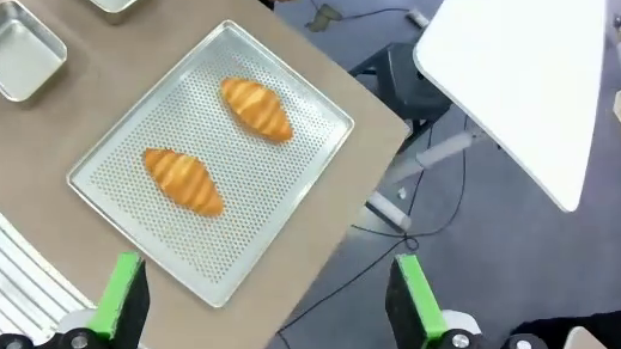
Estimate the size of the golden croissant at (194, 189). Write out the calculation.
Physical size: about 14.4 cm
Edge pixels: (153, 148), (220, 215)
Size in the image = sqrt((220 - 153)^2 + (215 - 148)^2) = 95 px
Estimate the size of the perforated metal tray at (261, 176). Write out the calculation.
Physical size: about 30.9 cm
Edge pixels: (141, 98), (288, 218)
Size in the image = sqrt((288 - 141)^2 + (218 - 98)^2) = 190 px
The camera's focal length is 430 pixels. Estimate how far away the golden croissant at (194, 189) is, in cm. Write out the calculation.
Depth = focal length * physical size / size in the image = 430 * 14.4 / 95 = 65.2 cm
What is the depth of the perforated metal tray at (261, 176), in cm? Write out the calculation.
Depth = focal length * physical size / size in the image = 430 * 30.9 / 190 = 69.9 cm
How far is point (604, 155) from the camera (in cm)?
233.4
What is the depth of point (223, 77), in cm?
74.4
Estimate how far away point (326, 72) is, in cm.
80.8
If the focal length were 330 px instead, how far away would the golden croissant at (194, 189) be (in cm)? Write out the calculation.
Depth = focal length * physical size / size in the image = 330 * 14.4 / 95 = 50.0 cm
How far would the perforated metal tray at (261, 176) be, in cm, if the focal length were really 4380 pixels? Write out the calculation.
Depth = focal length * physical size / size in the image = 4380 * 30.9 / 190 = 712.3 cm
